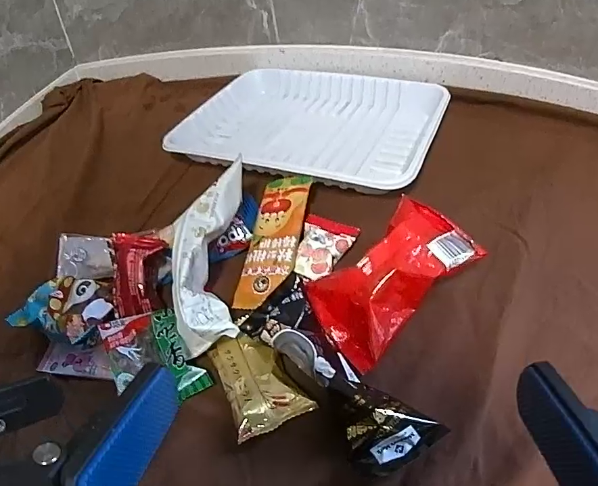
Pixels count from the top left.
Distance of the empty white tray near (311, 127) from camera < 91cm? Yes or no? Yes
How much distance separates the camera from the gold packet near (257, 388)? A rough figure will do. 24cm
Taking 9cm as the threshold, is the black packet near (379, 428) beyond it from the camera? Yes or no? Yes
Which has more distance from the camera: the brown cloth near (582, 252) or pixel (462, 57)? Pixel (462, 57)
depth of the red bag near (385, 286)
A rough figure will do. 25cm
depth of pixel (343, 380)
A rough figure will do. 21cm
